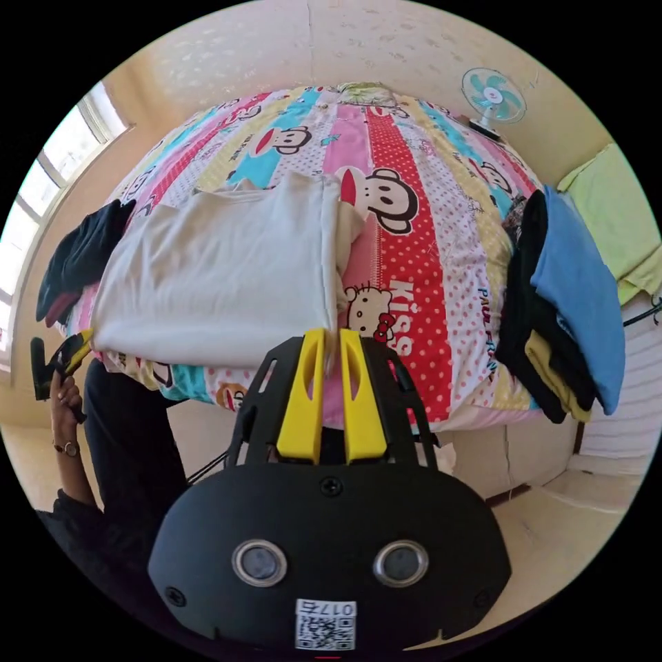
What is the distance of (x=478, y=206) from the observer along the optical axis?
28.2cm

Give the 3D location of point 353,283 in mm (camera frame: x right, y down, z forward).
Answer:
(28, -67, 234)

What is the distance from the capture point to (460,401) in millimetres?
195

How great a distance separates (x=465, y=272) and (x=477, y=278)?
2.6 centimetres

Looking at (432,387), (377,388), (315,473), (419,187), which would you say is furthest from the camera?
(419,187)

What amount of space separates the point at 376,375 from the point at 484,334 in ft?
0.814

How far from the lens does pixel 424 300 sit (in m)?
0.235

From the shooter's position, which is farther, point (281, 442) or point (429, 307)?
point (429, 307)

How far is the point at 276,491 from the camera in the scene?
0.042 meters

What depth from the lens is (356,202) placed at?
0.907 feet

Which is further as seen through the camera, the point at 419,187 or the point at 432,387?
the point at 419,187

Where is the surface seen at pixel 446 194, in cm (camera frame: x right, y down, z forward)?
(23.4, -28.8, 28.6)

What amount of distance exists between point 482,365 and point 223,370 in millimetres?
334

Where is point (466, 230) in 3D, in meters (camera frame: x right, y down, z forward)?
(0.248, -0.195, 0.270)

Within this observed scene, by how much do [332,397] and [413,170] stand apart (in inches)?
18.43

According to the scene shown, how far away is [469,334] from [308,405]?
0.253 meters

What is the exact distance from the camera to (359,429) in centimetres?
6.6

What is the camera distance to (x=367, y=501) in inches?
1.58

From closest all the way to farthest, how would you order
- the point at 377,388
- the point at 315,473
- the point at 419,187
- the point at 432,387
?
1. the point at 315,473
2. the point at 377,388
3. the point at 432,387
4. the point at 419,187

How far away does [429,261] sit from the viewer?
25.0 cm

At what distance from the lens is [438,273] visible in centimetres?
24.6

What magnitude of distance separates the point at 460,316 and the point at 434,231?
0.151 m
